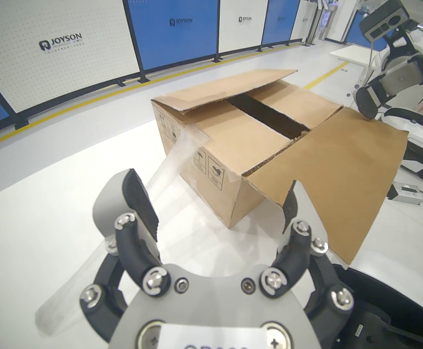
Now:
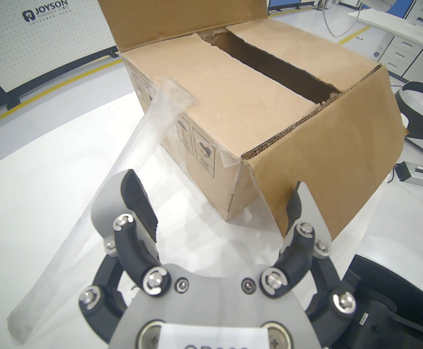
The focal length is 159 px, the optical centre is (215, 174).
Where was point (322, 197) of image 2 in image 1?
hidden
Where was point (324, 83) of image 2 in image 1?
[298, 123]
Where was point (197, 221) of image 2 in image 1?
[204, 229]
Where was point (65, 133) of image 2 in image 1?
[89, 155]
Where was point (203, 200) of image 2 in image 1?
[209, 211]
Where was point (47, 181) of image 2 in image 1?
[74, 195]
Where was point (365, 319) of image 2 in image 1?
[361, 330]
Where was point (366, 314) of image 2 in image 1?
[361, 325]
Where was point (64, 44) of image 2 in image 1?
[75, 73]
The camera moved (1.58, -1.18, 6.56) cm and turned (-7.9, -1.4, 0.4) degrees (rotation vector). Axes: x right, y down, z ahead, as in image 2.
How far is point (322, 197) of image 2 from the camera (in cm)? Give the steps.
Same point in image 1: hidden, so can't triangulate
Depth ≈ 15.1 cm
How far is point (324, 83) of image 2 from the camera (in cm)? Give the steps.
Same point in image 1: (298, 123)
Lens distortion: too large to triangulate
Depth ≈ 19.4 cm
